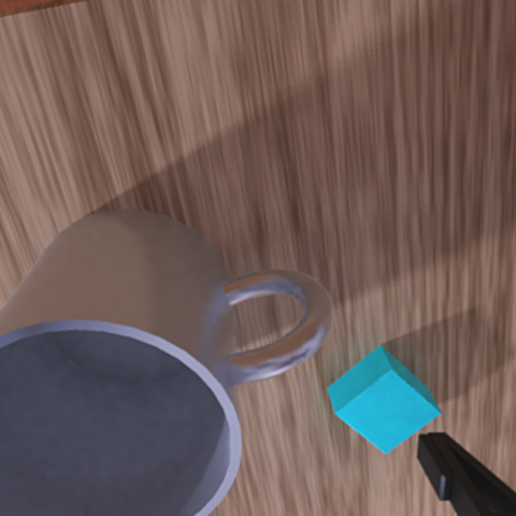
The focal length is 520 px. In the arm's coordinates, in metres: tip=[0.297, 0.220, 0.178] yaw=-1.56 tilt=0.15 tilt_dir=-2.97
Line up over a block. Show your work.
Block: at (383, 400)
Spot straight below the gripper: (204, 254)
Error right in the picture ≈ 0.077 m
Error up in the picture ≈ -0.068 m
Picture right, in the arm's axes = (cos(yaw), sin(yaw)) = (cos(-1.56), sin(-1.56)) = (0.011, -1.000)
Picture up, in the arm's axes = (-sin(yaw), cos(yaw)) = (1.000, 0.011)
Move = error right × picture right + error up × picture up = 0.077 × (0.011, -1.000) + (-0.068) × (1.000, 0.011) = (-0.067, -0.078) m
New position = tip + move = (0.297, 0.220) + (-0.067, -0.078) = (0.230, 0.142) m
Length of the move = √((-0.067)² + (-0.078)²) = 0.103 m
Lined up already (within 0.02 m)? 0.103 ≥ 0.02, so no
